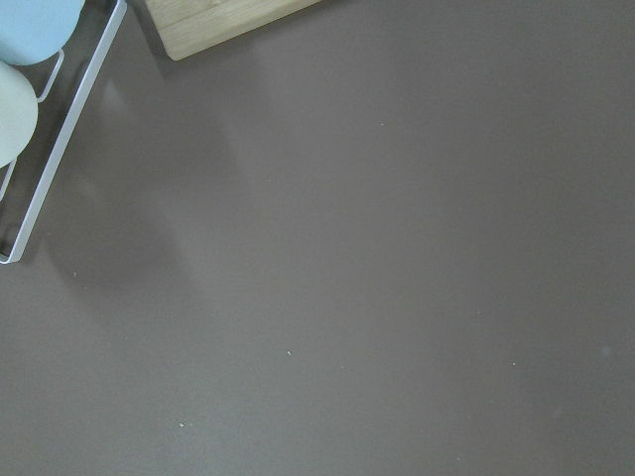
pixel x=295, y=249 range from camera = 37.2 centimeters
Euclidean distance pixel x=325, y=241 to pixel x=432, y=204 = 9.0 centimeters
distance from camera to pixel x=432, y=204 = 37.0 centimeters
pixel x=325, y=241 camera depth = 37.2 centimeters
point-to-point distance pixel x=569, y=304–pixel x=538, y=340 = 3.8 centimeters
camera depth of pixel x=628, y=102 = 36.4 centimeters
